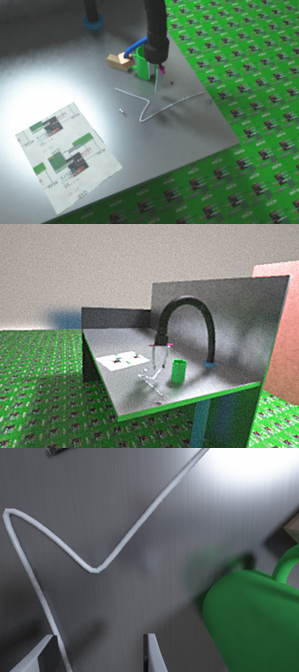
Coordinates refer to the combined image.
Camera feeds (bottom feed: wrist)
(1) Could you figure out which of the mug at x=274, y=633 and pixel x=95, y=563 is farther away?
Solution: Farther: pixel x=95, y=563
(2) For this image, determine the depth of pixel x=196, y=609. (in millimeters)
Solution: Close to 189 millimeters.
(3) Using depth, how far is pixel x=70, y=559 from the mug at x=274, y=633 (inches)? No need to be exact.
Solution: 6 inches or so.
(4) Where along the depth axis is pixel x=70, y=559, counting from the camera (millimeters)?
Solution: Somewhere near 174 millimeters.
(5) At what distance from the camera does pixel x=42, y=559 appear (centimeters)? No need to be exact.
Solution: Maybe 17 centimeters.
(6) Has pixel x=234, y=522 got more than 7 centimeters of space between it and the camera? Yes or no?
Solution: yes
